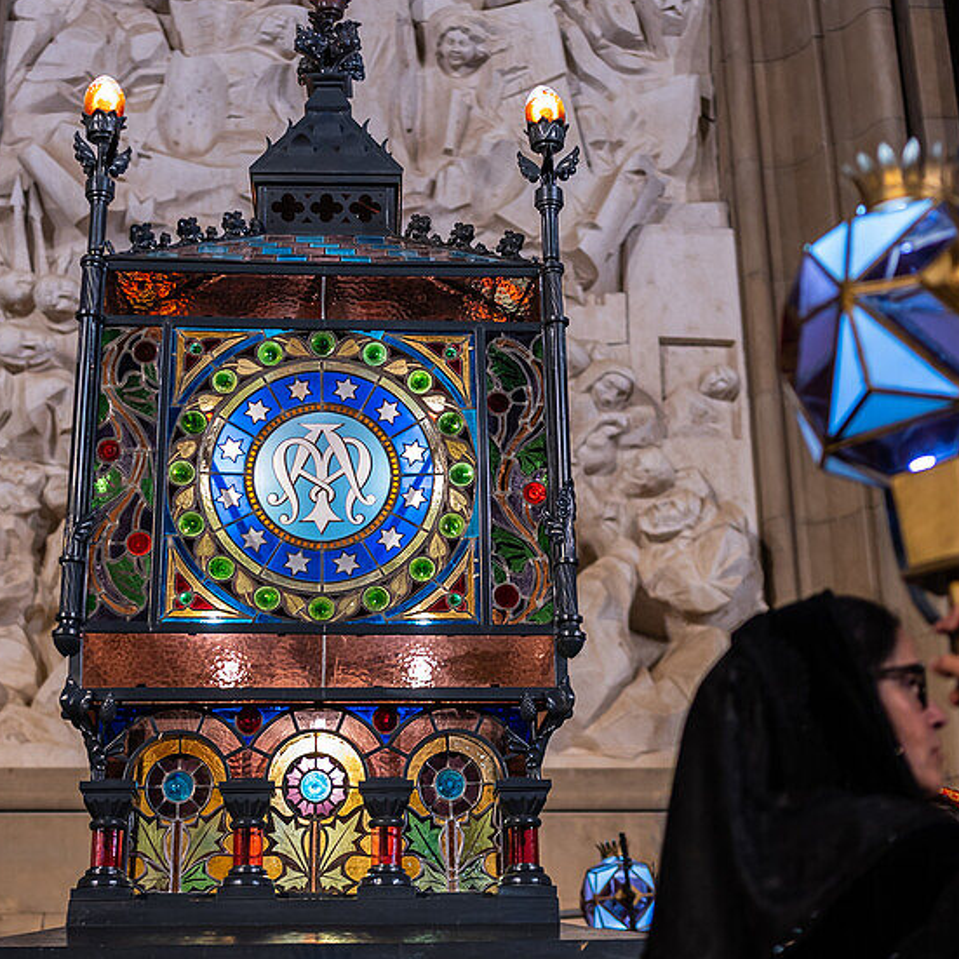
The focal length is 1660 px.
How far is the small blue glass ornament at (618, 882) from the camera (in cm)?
473.0
